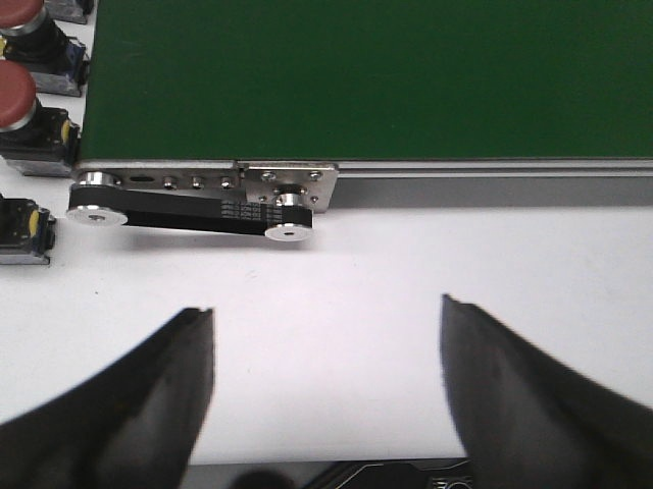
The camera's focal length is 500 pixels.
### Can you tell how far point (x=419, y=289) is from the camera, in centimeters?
31.2 centimeters

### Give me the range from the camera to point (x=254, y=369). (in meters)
0.290 meters

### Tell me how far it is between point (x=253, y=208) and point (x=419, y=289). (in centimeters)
11.8 centimeters

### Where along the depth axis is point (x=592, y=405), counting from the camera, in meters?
0.074 meters

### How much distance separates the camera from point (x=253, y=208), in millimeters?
267 millimeters

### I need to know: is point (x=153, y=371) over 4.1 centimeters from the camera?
yes

